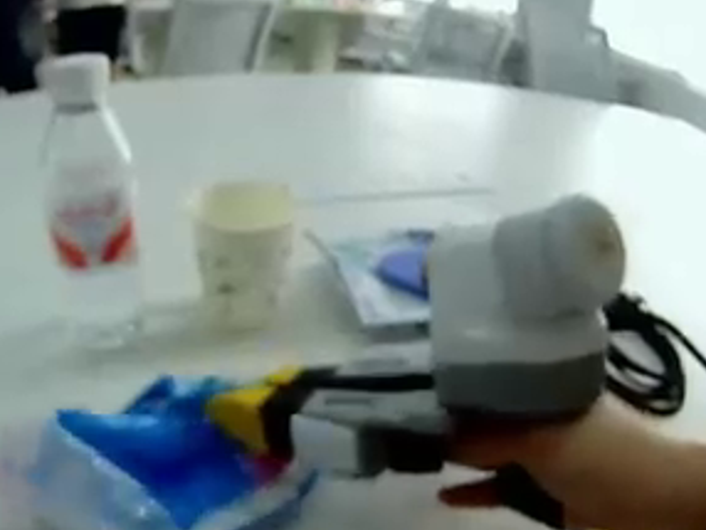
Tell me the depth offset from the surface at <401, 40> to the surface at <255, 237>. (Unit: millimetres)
roughly -2501mm
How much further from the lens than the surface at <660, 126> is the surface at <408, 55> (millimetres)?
roughly 1095mm
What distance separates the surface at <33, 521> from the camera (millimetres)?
roughly 189mm
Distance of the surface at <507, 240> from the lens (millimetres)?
roughly 164mm
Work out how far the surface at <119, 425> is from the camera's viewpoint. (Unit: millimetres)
roughly 205mm
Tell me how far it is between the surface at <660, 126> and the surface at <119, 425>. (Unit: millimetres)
roughly 1760mm
